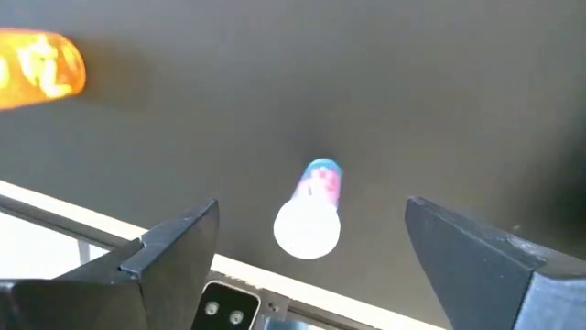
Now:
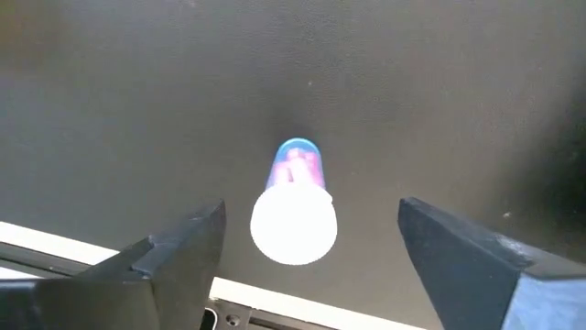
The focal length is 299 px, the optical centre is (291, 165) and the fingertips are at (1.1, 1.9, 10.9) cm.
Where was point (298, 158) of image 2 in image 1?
[318, 177]
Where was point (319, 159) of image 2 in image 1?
[338, 175]
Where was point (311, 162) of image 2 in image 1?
[329, 180]
